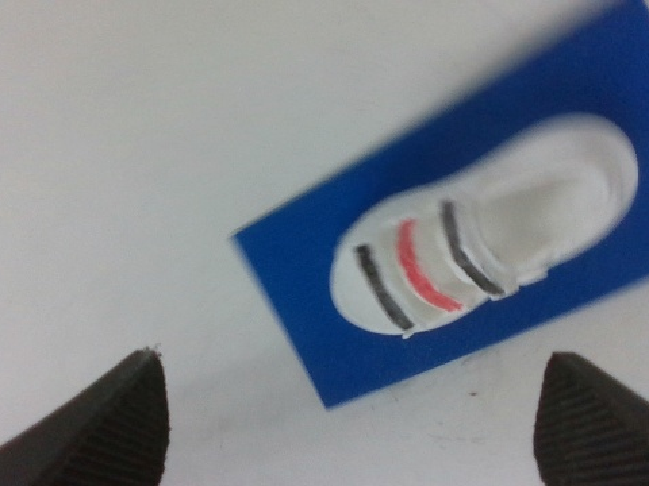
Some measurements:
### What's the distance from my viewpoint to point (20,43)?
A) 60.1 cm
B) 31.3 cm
B

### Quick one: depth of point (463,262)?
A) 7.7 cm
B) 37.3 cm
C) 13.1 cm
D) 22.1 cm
D

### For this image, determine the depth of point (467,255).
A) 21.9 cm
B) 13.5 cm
A

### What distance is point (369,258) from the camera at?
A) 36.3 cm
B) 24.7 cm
B

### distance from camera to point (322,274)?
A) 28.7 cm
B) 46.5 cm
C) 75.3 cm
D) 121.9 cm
A

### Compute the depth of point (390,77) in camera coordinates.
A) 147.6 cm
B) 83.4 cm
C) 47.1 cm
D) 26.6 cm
D

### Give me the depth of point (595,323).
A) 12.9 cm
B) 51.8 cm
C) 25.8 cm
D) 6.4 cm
C

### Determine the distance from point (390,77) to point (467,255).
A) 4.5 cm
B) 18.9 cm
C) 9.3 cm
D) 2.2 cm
C

